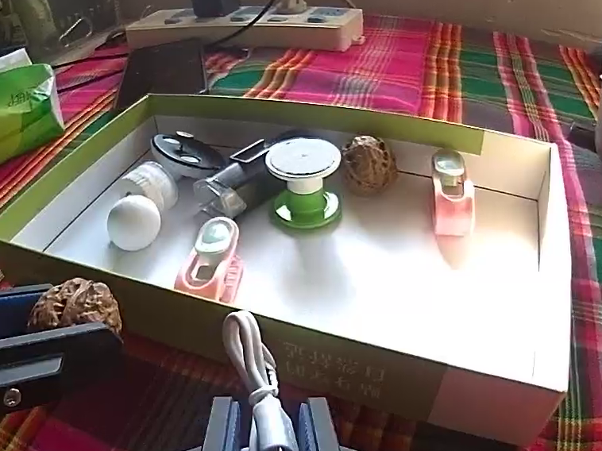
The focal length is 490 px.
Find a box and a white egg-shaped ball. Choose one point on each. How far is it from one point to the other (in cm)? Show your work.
Box: at (383, 314), depth ~ 19.0 cm
White egg-shaped ball: at (132, 217), depth ~ 21.9 cm
Gap in the image plane ~ 11.7 cm
Depth gap = 21.9 - 19.0 = 2.9 cm
Total distance = sqrt(gap in the image plane**2 + depth gap**2) = sqrt(11.7**2 + 2.9**2) = 12.1 cm
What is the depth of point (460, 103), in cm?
31.1
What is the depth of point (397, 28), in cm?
45.0
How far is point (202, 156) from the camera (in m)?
0.261
